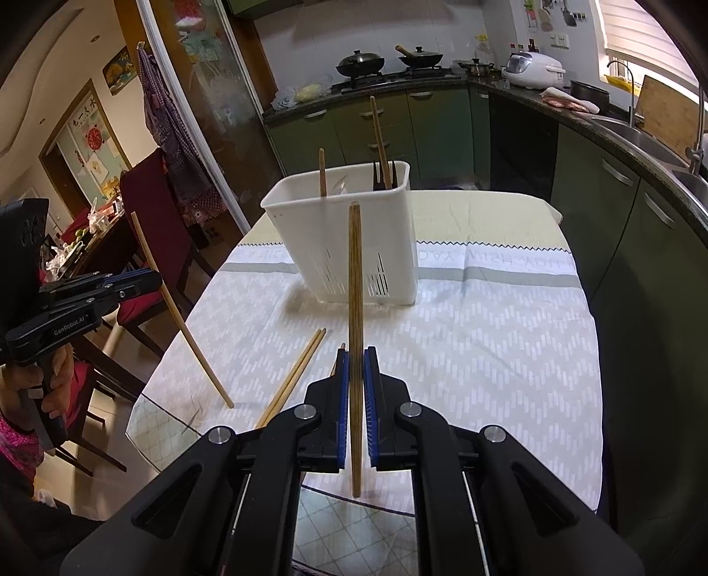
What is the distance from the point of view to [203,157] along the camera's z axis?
2.871 feet

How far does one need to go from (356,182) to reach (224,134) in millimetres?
1161

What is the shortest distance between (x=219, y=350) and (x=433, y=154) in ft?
5.742

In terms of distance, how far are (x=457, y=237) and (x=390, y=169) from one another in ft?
0.612

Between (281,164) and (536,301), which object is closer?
(536,301)

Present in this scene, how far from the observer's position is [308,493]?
0.207 m

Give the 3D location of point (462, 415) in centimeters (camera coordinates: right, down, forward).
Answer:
(10.4, 11.5, 22.4)

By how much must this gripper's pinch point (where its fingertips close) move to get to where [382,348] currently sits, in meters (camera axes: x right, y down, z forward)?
(0.032, 0.025, 0.166)

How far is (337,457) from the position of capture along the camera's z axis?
2.52 inches

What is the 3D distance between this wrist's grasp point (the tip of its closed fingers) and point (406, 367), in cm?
16.1

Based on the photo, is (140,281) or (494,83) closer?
(140,281)

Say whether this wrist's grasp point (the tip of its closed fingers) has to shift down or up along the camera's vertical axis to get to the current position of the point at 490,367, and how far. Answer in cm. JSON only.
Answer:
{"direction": "down", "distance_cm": 4.0}

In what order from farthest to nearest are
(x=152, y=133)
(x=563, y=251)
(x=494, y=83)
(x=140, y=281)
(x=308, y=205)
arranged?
(x=494, y=83) > (x=152, y=133) > (x=563, y=251) > (x=308, y=205) > (x=140, y=281)

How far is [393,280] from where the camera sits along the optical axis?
0.964ft

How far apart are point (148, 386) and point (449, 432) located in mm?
466

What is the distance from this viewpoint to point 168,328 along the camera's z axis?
1526 millimetres

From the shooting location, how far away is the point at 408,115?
1387 millimetres

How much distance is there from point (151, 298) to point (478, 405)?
1351mm

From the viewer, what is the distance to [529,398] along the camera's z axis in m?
0.211

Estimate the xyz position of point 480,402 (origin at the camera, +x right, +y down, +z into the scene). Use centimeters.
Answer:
(12.4, 10.5, 22.7)

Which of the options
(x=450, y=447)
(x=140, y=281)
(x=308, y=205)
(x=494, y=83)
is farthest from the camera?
(x=494, y=83)

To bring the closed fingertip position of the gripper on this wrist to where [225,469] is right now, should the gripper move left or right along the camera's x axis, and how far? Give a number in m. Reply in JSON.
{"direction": "left", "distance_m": 0.034}

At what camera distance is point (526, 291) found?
0.290 metres

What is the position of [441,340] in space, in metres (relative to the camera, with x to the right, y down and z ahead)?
(0.098, 0.051, 0.283)

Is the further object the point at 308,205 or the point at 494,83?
the point at 494,83

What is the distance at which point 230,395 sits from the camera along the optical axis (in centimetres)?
30.0

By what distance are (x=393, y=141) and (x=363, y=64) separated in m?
0.563
